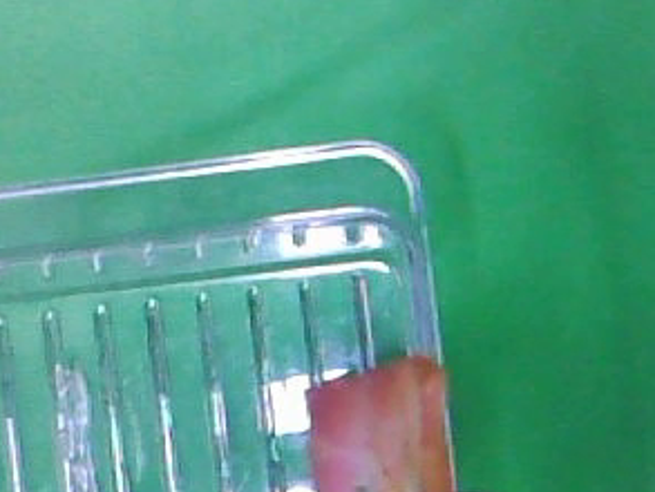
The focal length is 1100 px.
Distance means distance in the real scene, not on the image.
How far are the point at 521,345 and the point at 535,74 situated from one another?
0.056 meters

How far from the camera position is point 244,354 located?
9.24 inches

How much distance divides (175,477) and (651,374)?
102 mm

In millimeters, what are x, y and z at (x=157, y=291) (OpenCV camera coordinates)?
(-36, 10, 237)

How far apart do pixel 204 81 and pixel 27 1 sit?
4.1cm

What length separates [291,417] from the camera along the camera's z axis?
233mm

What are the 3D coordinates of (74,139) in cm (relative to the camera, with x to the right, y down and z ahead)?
(-5.3, -2.2, 24.1)

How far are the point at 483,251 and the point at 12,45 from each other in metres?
0.109

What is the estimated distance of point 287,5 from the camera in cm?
23.5

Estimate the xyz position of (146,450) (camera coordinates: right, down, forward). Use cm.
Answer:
(-3.8, 4.4, 23.8)

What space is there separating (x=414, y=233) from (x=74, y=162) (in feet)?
0.242

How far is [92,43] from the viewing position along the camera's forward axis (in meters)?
0.241

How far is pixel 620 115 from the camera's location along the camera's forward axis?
224 millimetres

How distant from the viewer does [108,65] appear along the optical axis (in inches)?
9.45

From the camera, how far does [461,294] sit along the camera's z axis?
0.749 feet

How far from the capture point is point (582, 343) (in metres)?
0.225

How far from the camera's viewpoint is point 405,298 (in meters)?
0.229
